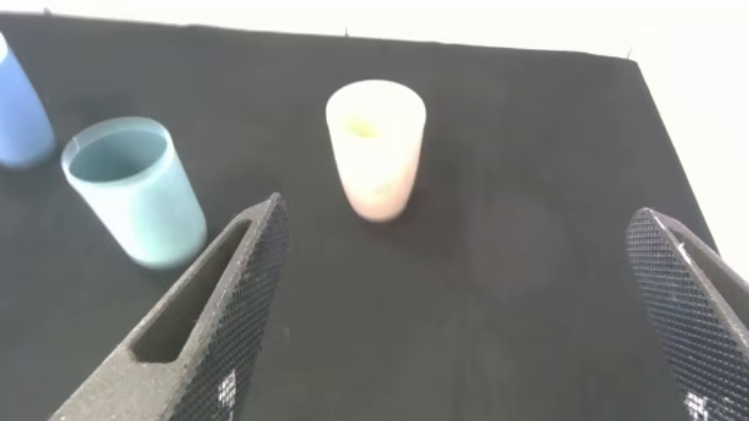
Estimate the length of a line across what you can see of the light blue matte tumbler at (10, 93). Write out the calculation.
True span ~ 11.0 cm
Opposite edges: (10, 49), (10, 167)
Span in the image = 167 - 49 = 118 px
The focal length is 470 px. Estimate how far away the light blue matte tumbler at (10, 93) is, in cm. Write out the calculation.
Distance from the camera = focal length * true span / span in the image = 470 * 11.0 / 118 = 43.8 cm
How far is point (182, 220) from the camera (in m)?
0.374
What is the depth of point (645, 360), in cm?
37.6
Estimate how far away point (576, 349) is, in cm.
37.8
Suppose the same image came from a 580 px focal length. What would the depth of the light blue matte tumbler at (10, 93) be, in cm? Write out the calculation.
Distance from the camera = focal length * true span / span in the image = 580 * 11.0 / 118 = 54.1 cm
